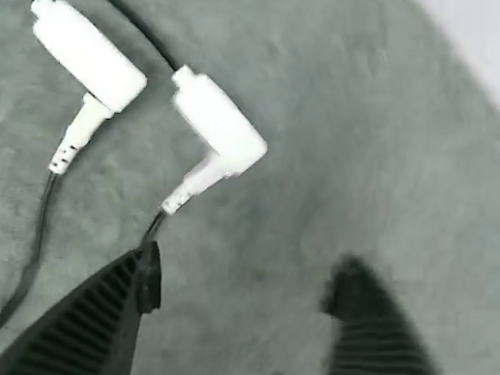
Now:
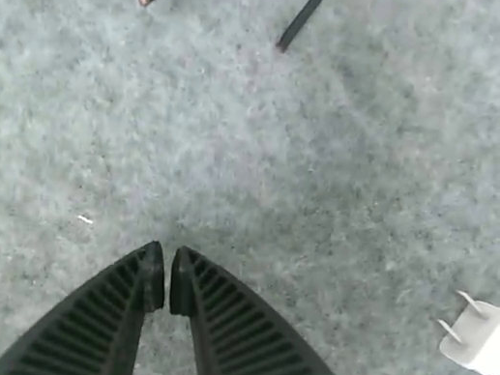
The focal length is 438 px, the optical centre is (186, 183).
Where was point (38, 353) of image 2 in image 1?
on the gripper
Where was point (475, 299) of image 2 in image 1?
out of view
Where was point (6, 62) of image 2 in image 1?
out of view
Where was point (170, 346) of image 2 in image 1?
out of view
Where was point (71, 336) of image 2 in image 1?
on the gripper
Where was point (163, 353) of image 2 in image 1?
out of view
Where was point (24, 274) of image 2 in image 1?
out of view
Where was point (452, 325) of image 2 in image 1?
out of view
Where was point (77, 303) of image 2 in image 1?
on the gripper
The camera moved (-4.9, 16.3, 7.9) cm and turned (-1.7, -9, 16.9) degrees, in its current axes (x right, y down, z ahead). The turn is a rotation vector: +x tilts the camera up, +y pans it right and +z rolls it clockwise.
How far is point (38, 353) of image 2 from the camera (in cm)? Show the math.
Match in image 1: it moves with the camera, so can't triangulate
Depth ≈ 8.6 cm
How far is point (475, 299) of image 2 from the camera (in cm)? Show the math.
Match in image 1: out of view, so can't triangulate
Depth ≈ 15.7 cm
